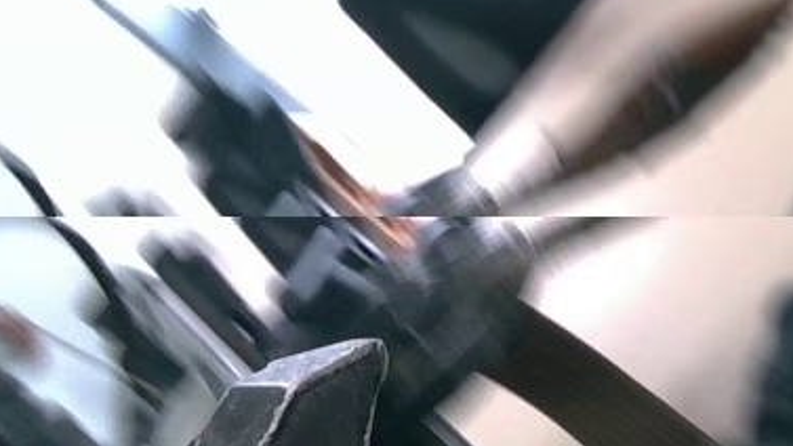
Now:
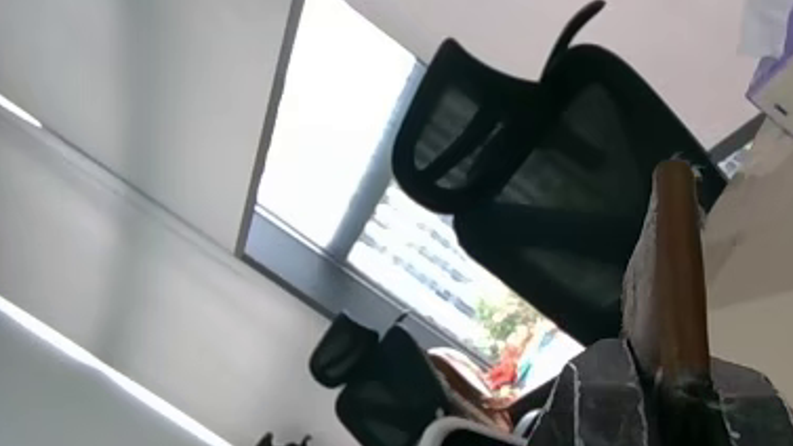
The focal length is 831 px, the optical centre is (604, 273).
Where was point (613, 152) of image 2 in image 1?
out of view
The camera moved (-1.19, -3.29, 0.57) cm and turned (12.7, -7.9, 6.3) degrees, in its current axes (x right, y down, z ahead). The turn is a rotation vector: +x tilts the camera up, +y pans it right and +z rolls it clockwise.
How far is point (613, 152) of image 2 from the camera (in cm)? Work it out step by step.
Match in image 1: out of view, so can't triangulate
Depth ≈ 107.8 cm
